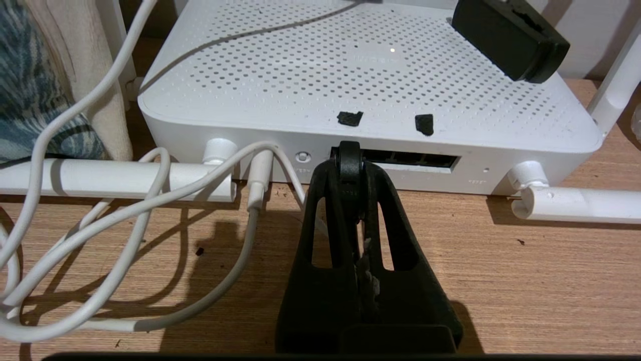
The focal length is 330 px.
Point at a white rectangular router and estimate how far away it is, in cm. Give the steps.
Pixel: (377, 59)
Endpoints: (145, 78), (585, 109)
Span in the image = √((585 − 145)² + (109 − 78)²) = 441 px
Physical span ≈ 19.8 cm
Depth = focal length × physical span / span in the image = 330 × 19.8 / 441 = 14.8 cm
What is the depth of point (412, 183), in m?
0.15
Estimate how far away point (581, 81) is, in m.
0.23
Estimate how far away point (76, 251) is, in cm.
12.9
